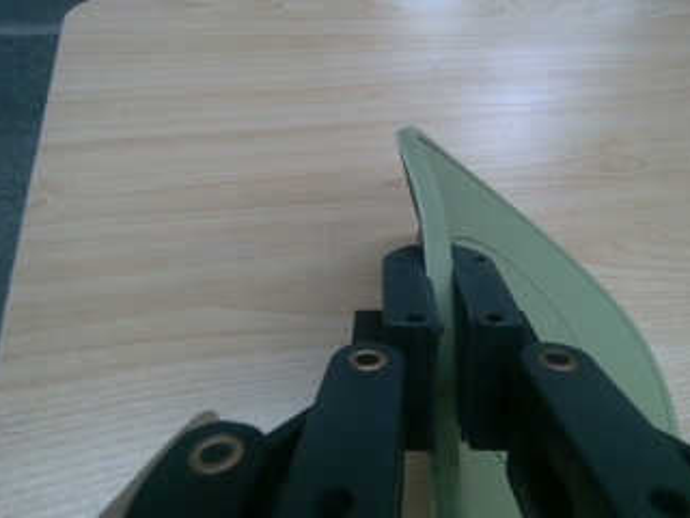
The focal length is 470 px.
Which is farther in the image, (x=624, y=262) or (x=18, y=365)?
(x=624, y=262)

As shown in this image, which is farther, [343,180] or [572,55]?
[572,55]

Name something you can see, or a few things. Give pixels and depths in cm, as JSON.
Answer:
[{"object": "plate", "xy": [540, 283], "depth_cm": 15.7}]

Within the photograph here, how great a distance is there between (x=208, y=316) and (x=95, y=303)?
1.72 inches

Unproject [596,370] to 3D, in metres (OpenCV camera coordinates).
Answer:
(0.038, 0.017, 0.067)

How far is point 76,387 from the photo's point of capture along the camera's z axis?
0.564ft

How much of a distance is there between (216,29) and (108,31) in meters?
0.06

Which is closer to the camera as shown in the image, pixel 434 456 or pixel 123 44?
pixel 434 456

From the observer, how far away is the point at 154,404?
0.556 feet

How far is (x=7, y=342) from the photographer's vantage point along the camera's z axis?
0.592 ft

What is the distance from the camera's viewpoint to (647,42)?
1.112 ft

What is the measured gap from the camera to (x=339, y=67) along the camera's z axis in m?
0.29

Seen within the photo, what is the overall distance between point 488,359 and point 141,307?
154mm

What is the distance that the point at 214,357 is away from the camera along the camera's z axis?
181 mm

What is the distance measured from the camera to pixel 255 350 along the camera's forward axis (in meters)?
0.18

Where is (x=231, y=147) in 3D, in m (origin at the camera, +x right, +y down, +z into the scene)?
(-0.057, -0.056, 0.243)

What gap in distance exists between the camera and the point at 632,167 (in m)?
0.26

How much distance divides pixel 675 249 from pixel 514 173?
0.294 ft
